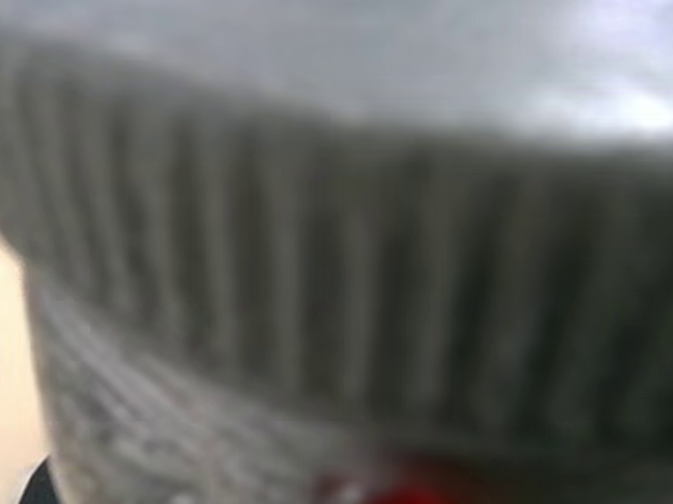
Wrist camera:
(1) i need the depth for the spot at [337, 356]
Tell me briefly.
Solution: Roughly 11.4 centimetres from the viewpoint.
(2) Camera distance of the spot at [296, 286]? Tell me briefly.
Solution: 11.5 centimetres, roughly.
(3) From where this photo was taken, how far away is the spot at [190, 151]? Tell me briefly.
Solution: 12.0 centimetres or so.
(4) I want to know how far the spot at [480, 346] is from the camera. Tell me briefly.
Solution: Estimated at 11.0 centimetres.
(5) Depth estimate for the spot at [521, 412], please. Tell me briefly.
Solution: Depth: 10.9 centimetres.
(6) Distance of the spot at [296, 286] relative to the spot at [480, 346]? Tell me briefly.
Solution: Looks like 2.9 centimetres.
